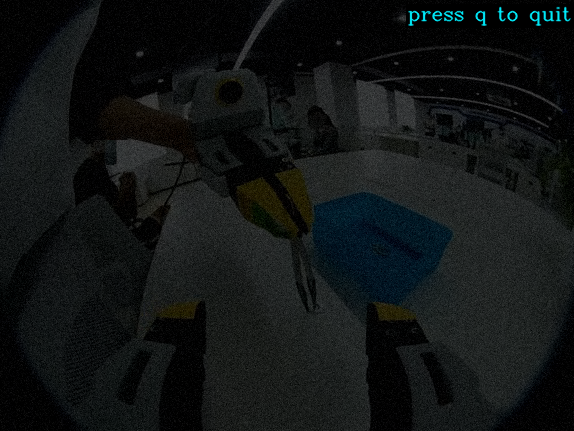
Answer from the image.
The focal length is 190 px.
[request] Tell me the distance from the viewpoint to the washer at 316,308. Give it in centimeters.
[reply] 17.3 cm
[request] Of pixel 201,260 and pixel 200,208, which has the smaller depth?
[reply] pixel 201,260
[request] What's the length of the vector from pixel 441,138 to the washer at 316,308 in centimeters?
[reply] 571.1 cm
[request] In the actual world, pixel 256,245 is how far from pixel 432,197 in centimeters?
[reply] 43.2 cm
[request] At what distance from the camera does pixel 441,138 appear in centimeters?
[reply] 346.7 cm
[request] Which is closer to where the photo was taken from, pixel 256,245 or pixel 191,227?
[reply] pixel 256,245
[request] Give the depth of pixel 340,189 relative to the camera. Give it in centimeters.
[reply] 46.5 cm
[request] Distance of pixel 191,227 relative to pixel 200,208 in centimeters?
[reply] 10.4 cm
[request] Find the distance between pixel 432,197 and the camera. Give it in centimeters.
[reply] 37.1 cm
